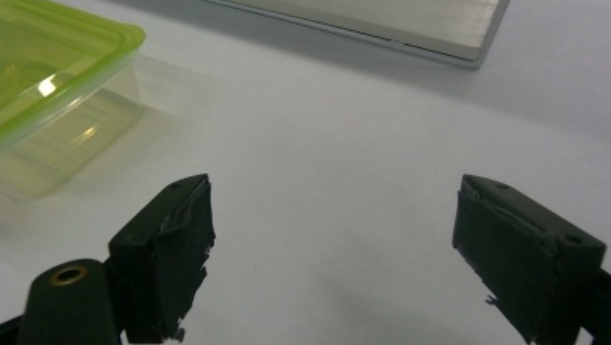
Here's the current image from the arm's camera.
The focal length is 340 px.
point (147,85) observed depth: 23.7 cm
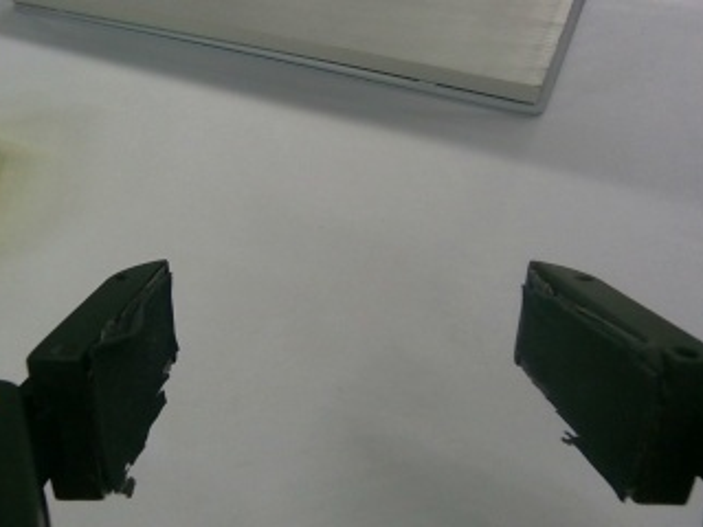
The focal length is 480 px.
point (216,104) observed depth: 25.9 cm
